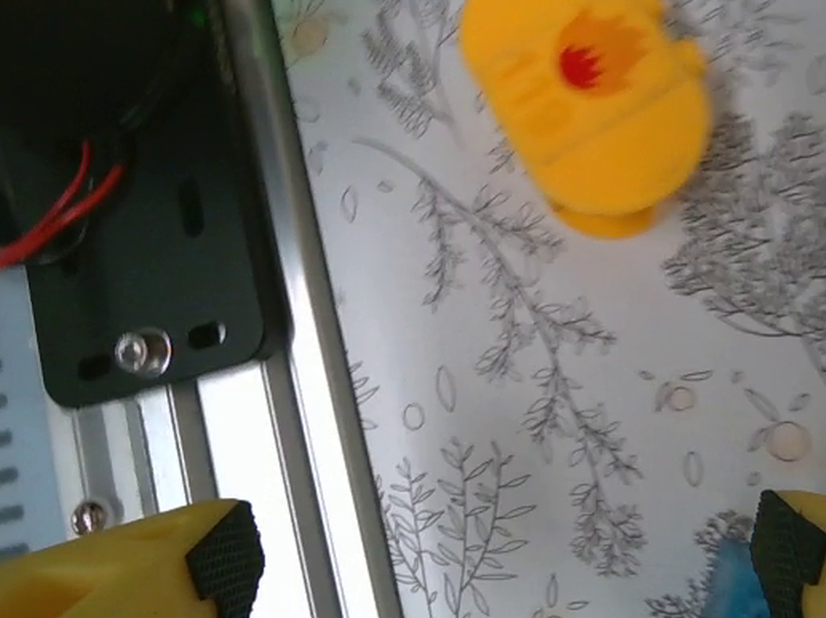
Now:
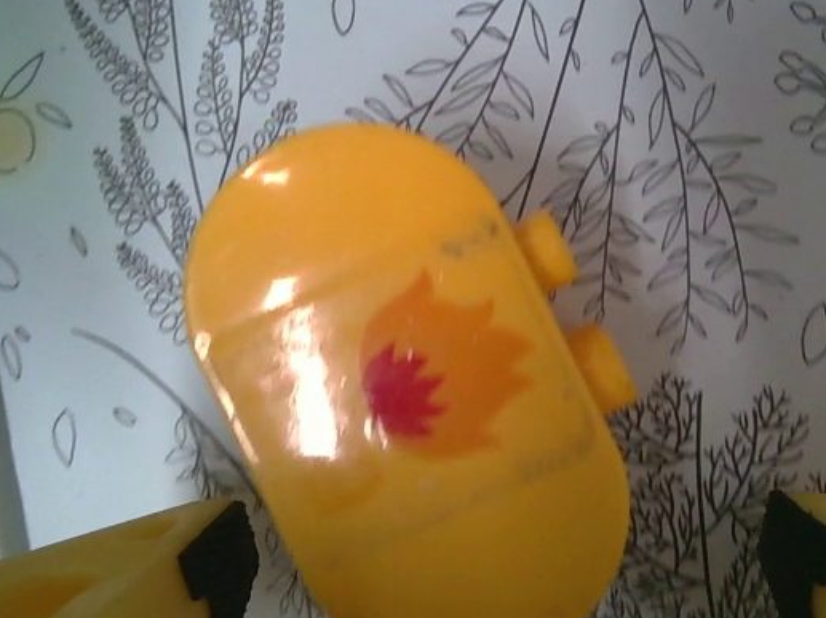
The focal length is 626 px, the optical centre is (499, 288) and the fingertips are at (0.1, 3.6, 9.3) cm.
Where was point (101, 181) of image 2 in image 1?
[366, 50]
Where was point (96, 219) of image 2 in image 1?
[364, 72]
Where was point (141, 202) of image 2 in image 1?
[390, 59]
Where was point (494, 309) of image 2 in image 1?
[623, 19]
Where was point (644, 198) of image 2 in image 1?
[700, 11]
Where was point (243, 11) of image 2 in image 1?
out of view
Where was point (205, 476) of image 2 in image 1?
[438, 216]
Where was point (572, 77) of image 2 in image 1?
out of view
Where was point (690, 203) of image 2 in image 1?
[729, 10]
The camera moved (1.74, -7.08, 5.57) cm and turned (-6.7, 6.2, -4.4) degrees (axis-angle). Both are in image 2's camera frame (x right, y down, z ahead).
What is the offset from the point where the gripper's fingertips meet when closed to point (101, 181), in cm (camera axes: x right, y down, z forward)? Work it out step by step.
Match in image 1: (366, 50)
Lens distortion: small
Without the rotation = (366, 50) rotated by (6.7, -6.2, 4.4) degrees = (307, -60)
Disparity in y = -60 - 181 = -241 px
Pixels from centre = -60 - 288 = -348 px
Depth = (focal length * move down - pixels from centre * move ahead) / disparity = (626 * (-7.08) - (-348) * 5.57) / (-241) = (-4432.08 - (-1938.36)) / (-241) = -2493.72 / (-241) = 10.3 cm
Right of the camera = (x - centre x) * depth / focal length = (101 - 499) * 10.3 / 626 = -6.5 cm
Down from the camera = (y - centre y) * depth / focal length = (181 - 288) * 10.3 / 626 = -1.8 cm
From the fingertips = (right, down, depth) - fingertips = (-6.5, -1.8, 10.3) - (0.1, 3.6, 9.3) = (-6.6, -5.4, 1.0) cm
Between the fingers? no
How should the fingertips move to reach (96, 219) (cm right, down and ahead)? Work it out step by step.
Match in image 1: (364, 72)
Lens distortion: small
Without the rotation = (364, 72) rotated by (6.7, -6.2, 4.4) degrees = (304, -35)
Disparity in y = -35 - 219 = -254 px
Pixels from centre = -35 - 288 = -323 px
Depth = (focal length * move down - pixels from centre * move ahead) / disparity = (626 * (-7.08) - (-323) * 5.57) / (-254) = (-4432.08 - (-1799.11)) / (-254) = -2632.97 / (-254) = 10.4 cm
Right of the camera = (x - centre x) * depth / focal length = (96 - 499) * 10.4 / 626 = -6.7 cm
Down from the camera = (y - centre y) * depth / focal length = (219 - 288) * 10.4 / 626 = -1.1 cm
From the fingertips = (right, down, depth) - fingertips = (-6.7, -1.1, 10.4) - (0.1, 3.6, 9.3) = (-6.8, -4.7, 1.1) cm
Between the fingers? no
